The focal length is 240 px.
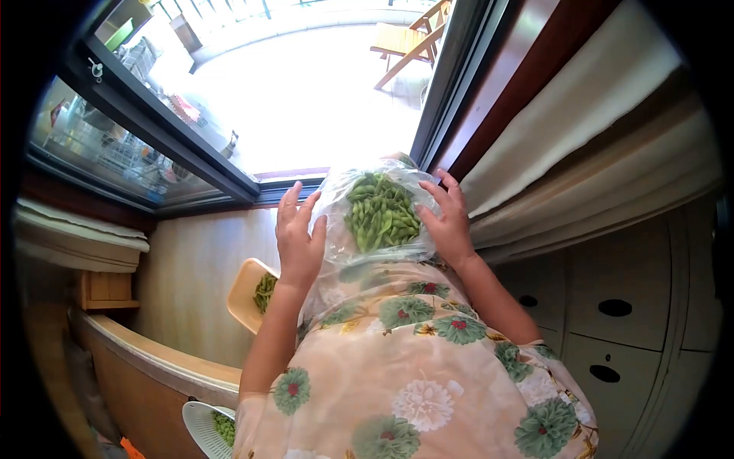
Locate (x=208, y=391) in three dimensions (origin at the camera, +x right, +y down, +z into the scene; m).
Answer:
(-0.411, 0.367, 0.386)

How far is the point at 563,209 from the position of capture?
0.286 metres

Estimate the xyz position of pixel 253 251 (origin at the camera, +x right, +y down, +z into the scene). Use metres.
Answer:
(-0.534, 0.034, 0.944)

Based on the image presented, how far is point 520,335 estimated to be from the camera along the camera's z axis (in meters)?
0.301

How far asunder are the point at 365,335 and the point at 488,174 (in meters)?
0.373

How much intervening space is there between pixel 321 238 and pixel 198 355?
1.091 meters

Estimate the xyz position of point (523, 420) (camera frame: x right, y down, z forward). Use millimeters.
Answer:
(138, 163, 136)

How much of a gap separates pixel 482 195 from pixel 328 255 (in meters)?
0.353

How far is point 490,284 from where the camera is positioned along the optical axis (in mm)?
321

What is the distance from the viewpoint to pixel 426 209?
0.372m

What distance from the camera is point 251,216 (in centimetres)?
96.1

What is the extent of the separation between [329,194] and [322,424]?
14.44 inches

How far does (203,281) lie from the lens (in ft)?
2.934

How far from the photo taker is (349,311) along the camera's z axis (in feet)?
1.014

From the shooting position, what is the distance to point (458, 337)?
0.739 feet

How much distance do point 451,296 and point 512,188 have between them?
0.223 metres

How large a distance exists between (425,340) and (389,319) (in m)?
0.069

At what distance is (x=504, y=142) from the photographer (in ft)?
1.047
